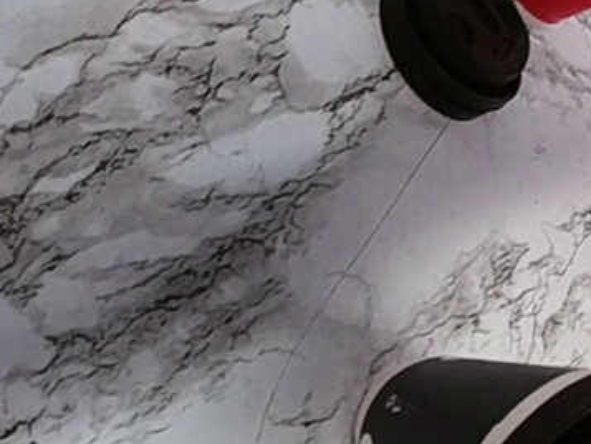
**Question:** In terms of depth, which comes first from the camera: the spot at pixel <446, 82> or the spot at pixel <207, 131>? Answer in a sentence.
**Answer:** Of the spot at pixel <446, 82> and the spot at pixel <207, 131>, nearest the camera position is the spot at pixel <207, 131>.

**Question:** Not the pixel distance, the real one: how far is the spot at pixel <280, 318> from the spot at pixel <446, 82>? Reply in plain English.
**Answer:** Straight-line distance, the spot at pixel <280, 318> to the spot at pixel <446, 82>: 5.4 inches.

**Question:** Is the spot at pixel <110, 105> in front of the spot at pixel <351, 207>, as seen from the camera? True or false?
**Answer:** True

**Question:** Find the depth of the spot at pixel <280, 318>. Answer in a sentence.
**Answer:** The distance from the camera to the spot at pixel <280, 318> is 7.9 inches.

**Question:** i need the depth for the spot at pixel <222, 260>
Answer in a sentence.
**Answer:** The camera sees the spot at pixel <222, 260> at a depth of 7.6 inches.

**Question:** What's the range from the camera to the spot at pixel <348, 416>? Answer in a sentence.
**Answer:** Seen from the camera, the spot at pixel <348, 416> lies at a depth of 8.2 inches.

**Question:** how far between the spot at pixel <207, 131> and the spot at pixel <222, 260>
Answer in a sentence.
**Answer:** The vector from the spot at pixel <207, 131> to the spot at pixel <222, 260> has a length of 1.8 inches.

